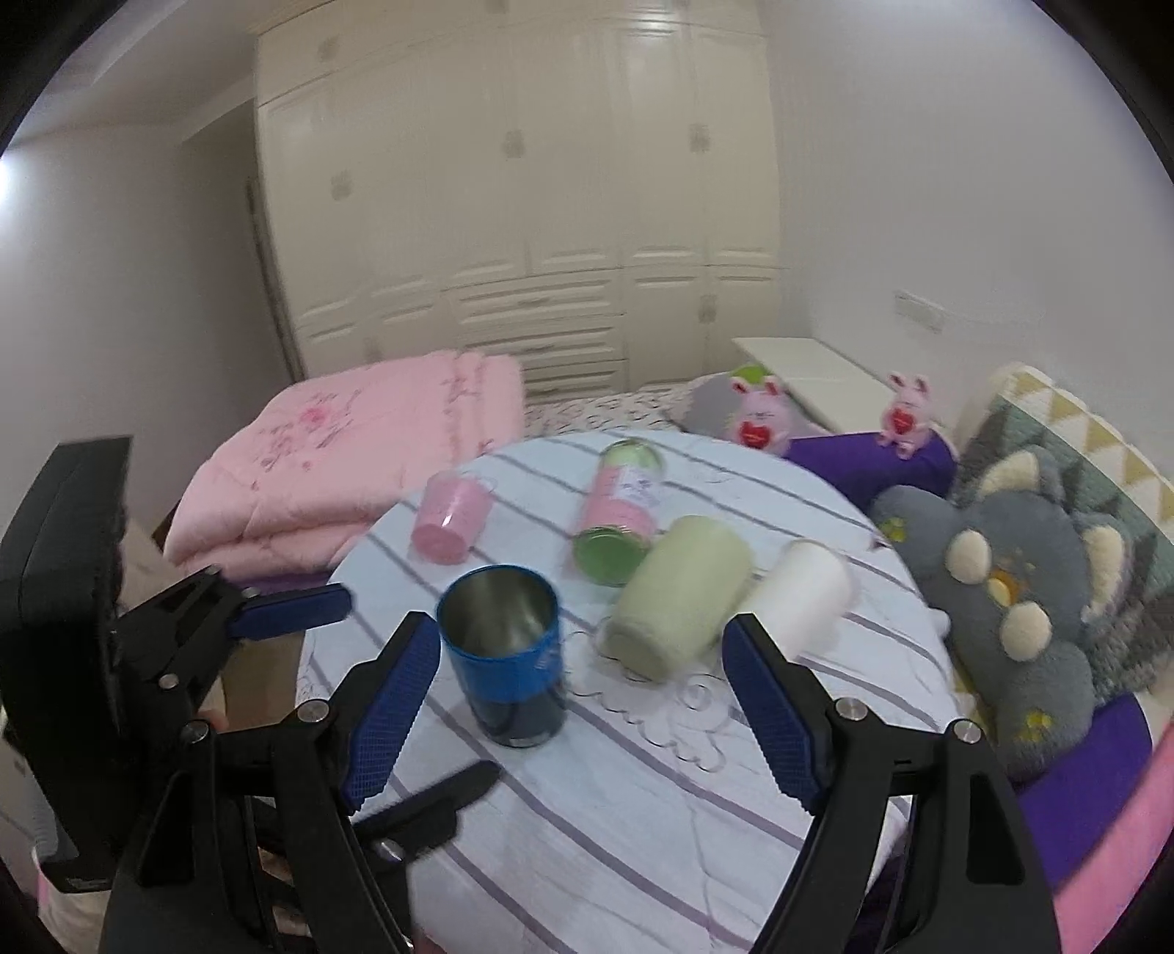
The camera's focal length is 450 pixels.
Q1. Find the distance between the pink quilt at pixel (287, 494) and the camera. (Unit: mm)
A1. Roughly 830 millimetres.

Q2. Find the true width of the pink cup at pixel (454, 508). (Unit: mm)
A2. Roughly 61 millimetres.

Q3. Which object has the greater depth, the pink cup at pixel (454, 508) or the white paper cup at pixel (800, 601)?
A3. The pink cup.

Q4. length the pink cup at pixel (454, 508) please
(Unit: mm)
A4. Roughly 87 millimetres.

